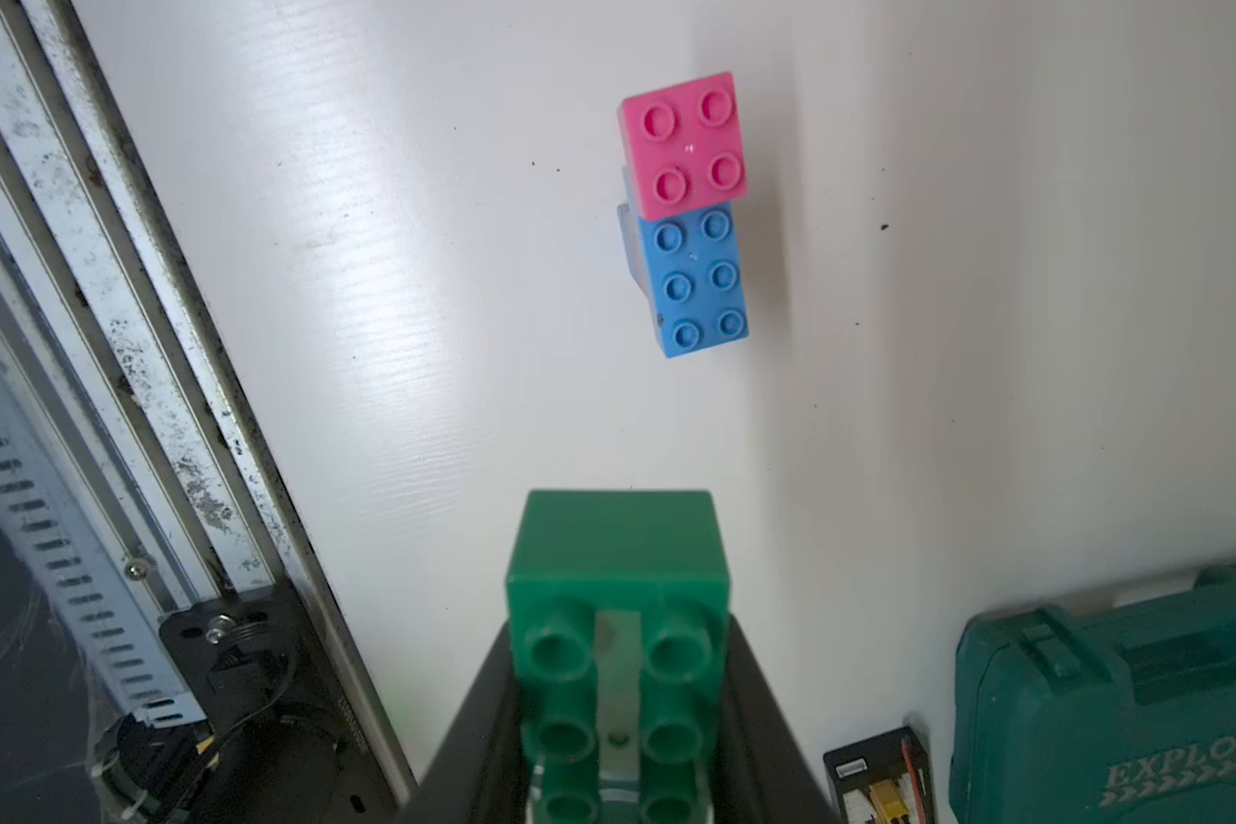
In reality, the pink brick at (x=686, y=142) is 36 mm wide.
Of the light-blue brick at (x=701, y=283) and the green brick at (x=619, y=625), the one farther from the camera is the light-blue brick.
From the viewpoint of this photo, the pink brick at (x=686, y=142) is 158 mm away.
